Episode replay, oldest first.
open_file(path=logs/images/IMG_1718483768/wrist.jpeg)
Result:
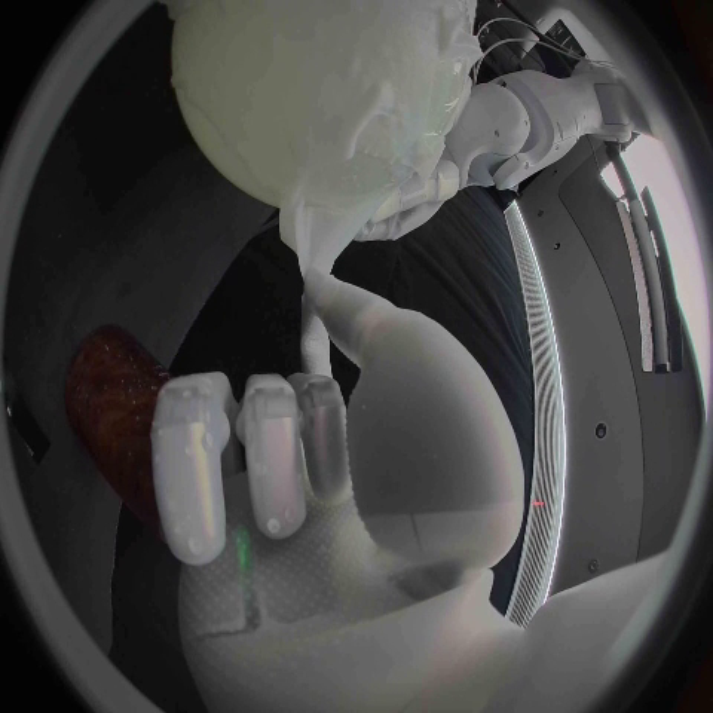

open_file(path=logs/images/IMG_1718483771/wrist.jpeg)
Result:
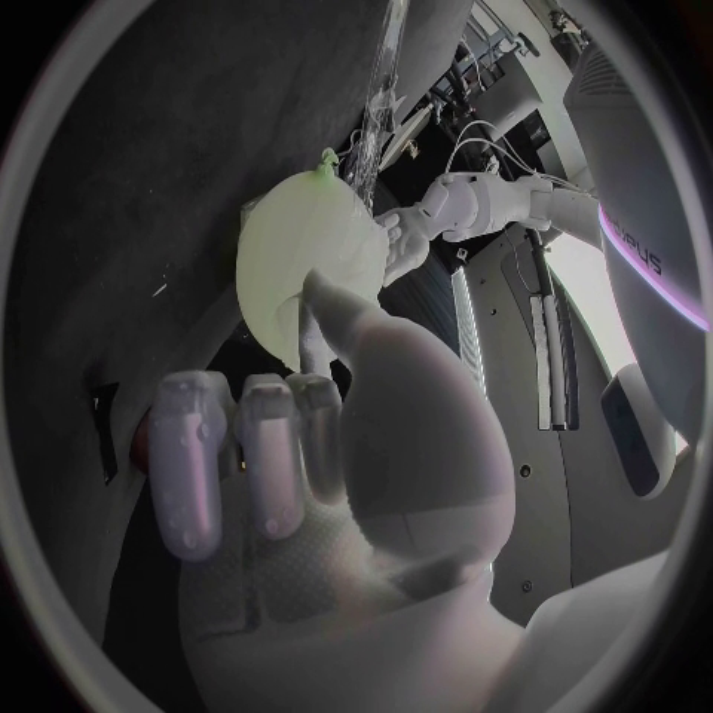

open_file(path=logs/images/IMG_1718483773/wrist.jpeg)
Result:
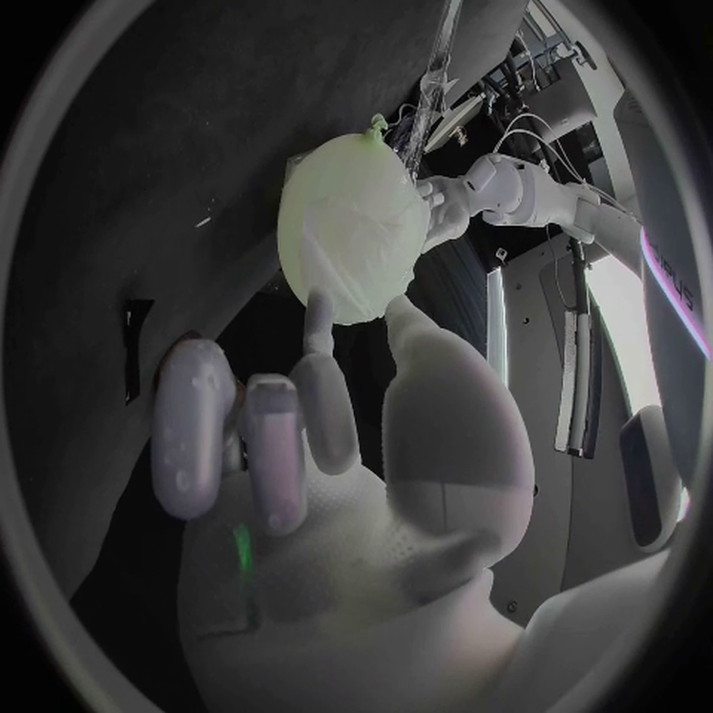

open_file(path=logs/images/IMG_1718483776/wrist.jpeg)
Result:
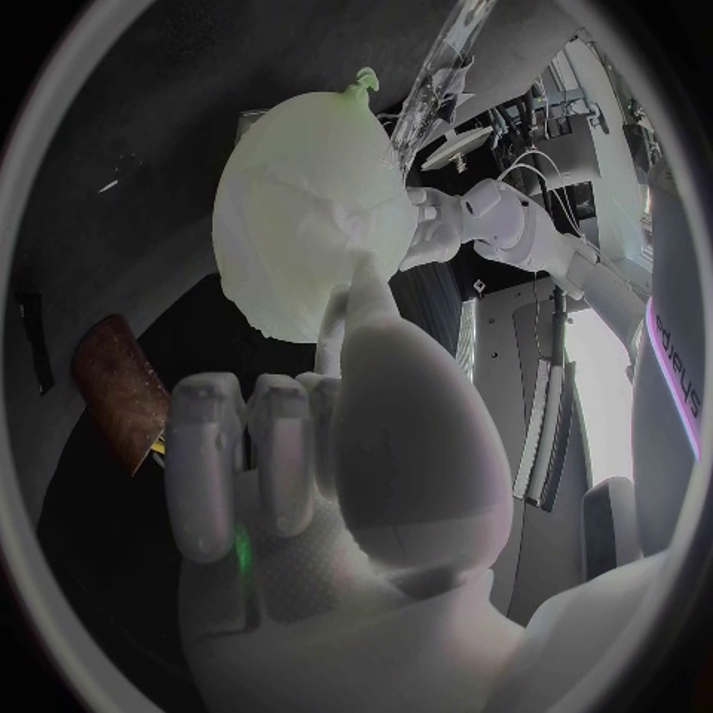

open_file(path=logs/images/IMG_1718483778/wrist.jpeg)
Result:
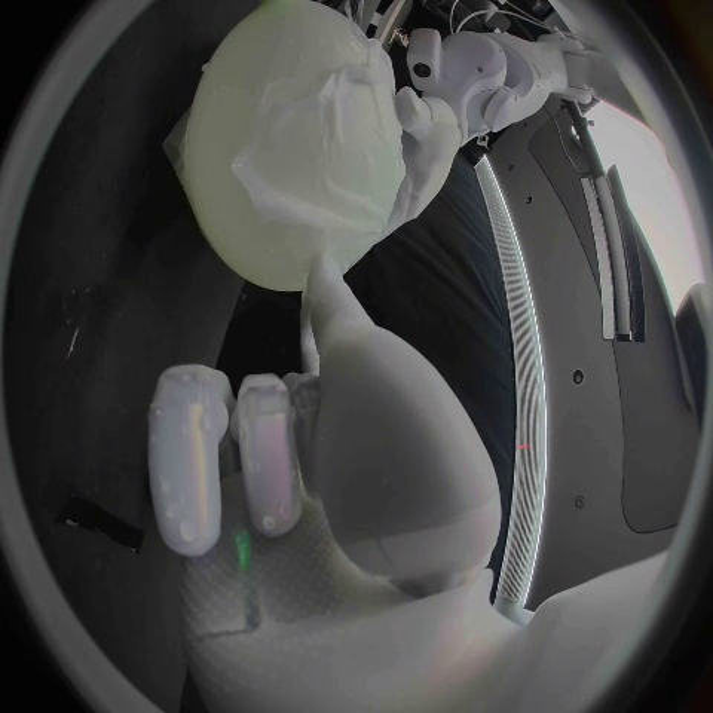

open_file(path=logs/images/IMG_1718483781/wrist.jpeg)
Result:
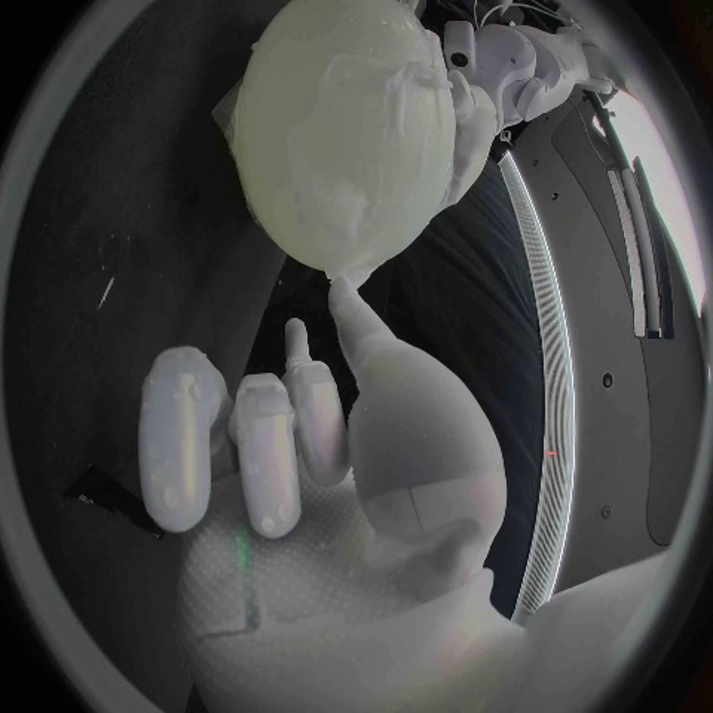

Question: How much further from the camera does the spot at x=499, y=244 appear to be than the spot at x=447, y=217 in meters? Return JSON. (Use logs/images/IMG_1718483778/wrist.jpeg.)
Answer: {"estimate_m": 0.220}

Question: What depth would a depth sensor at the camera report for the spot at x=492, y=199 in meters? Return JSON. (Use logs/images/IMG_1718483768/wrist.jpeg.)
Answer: {"estimate_m": 1.706}

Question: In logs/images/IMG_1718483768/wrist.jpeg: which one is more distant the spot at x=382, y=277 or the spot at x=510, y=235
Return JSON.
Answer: {"estimate": "spot at x=510, y=235"}

